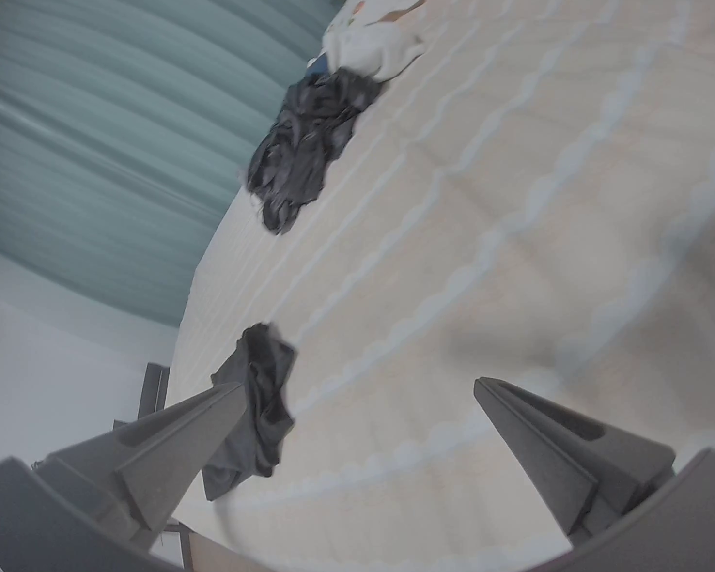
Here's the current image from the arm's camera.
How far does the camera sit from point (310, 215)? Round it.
Point (310, 215) lies at roughly 15 inches from the camera.

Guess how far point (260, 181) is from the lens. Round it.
Along the camera's viewing axis, point (260, 181) is 16 inches out.

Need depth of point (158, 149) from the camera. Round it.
From the viewpoint of this photo, point (158, 149) is 47 inches away.

